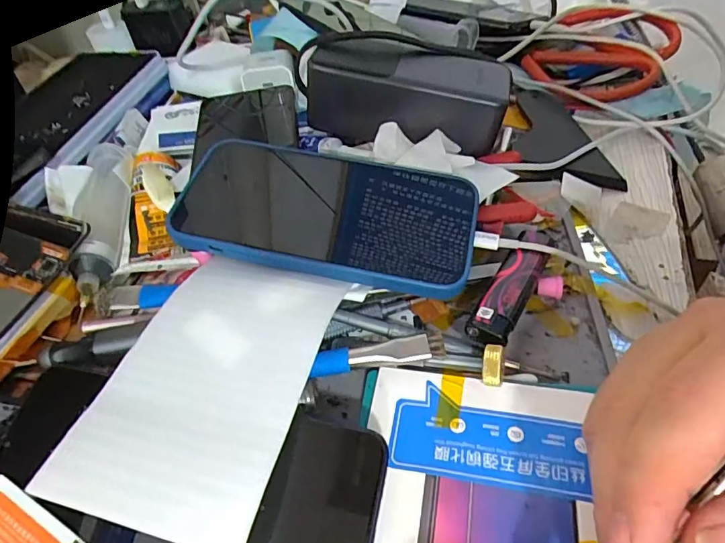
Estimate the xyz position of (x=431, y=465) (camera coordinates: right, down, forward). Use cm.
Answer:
(2.8, 7.9, 19.1)

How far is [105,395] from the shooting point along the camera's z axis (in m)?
0.196

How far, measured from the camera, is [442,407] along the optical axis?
208 mm

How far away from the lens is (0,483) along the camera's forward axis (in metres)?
0.190

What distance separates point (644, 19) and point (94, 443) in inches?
19.23

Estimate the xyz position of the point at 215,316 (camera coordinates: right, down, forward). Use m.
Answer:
(-0.068, 0.021, 0.219)

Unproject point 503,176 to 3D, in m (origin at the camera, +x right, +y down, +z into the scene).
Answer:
(0.086, -0.058, 0.286)

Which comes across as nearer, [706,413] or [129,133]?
[706,413]

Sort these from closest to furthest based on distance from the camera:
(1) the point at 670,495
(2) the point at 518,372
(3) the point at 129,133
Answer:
(1) the point at 670,495, (2) the point at 518,372, (3) the point at 129,133

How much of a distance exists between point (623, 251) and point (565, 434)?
13.4 centimetres

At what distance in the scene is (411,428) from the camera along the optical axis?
20.4cm

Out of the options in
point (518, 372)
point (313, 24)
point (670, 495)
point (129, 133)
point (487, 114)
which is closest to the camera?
point (670, 495)

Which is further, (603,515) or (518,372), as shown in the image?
(518,372)

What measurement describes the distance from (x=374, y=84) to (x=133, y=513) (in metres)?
0.258

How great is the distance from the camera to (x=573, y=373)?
0.220 metres

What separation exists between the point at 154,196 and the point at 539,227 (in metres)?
0.241

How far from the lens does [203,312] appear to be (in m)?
0.222

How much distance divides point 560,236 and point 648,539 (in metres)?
0.188

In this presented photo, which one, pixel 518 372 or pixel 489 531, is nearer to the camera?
pixel 489 531

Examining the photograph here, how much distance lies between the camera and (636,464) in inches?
5.05

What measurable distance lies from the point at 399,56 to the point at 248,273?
0.182 meters

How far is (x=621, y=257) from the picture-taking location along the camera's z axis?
10.74 inches

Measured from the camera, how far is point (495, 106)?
29.0 centimetres
